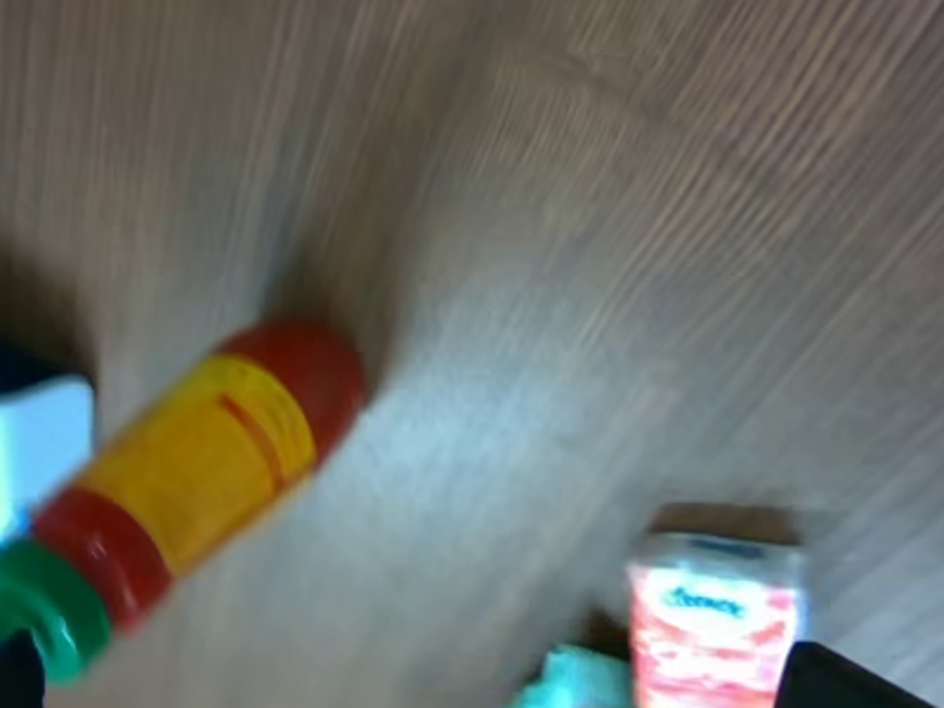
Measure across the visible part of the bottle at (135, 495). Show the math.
Actual size ~ 4.6 cm
Opposite edges: (98, 453), (198, 567)
Size in the image = sqrt((198 - 98)**2 + (567 - 453)**2) = 152 px
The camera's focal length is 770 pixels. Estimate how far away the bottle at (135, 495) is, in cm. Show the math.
Distance = focal length * actual size / size in the image = 770 * 4.6 / 152 = 23.3 cm
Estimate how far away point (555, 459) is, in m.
0.29
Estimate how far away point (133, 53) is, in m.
0.28
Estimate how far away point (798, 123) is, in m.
0.21
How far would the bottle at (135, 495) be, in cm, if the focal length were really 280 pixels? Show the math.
Distance = focal length * actual size / size in the image = 280 * 4.6 / 152 = 8.5 cm
